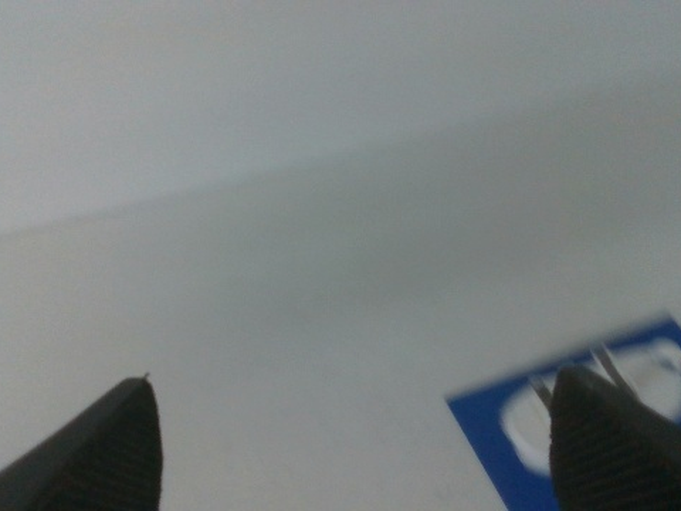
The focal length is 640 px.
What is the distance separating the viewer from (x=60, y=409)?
476 mm

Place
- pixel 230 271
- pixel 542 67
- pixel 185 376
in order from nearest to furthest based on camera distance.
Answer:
pixel 185 376
pixel 230 271
pixel 542 67

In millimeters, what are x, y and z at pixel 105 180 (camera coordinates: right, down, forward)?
(-216, -69, 592)

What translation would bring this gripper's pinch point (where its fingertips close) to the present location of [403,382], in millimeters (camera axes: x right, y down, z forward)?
(43, 66, 361)

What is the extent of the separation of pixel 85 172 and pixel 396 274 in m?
0.294

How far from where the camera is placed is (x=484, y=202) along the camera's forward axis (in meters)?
0.632

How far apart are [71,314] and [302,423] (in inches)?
9.00

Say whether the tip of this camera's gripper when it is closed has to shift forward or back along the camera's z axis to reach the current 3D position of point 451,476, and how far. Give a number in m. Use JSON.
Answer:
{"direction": "forward", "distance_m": 0.298}

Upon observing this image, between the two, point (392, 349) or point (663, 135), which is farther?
point (663, 135)

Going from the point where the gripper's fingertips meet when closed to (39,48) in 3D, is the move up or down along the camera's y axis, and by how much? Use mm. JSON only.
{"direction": "up", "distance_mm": 187}

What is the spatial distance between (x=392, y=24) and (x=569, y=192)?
0.782 feet

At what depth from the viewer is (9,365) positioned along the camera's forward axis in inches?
19.93

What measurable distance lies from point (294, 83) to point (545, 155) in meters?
0.278

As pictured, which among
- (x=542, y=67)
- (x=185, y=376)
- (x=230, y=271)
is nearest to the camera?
(x=185, y=376)

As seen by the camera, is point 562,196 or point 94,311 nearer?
point 94,311

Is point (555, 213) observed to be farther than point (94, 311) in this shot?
Yes

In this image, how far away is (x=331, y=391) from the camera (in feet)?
1.568

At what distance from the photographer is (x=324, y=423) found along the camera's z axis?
1.498 ft

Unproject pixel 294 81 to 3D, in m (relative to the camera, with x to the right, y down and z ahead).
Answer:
(-0.042, -0.159, 0.587)

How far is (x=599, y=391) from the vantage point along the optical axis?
0.104 meters

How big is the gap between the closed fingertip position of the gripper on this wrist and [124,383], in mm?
43

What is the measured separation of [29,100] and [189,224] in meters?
0.174

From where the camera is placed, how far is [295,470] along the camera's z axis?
431 millimetres

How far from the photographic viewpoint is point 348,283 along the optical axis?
1.844 feet

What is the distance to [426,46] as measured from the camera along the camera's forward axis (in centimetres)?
60.5

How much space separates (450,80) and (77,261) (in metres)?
0.398

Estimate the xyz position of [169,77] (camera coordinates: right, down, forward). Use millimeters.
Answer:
(-144, -150, 544)
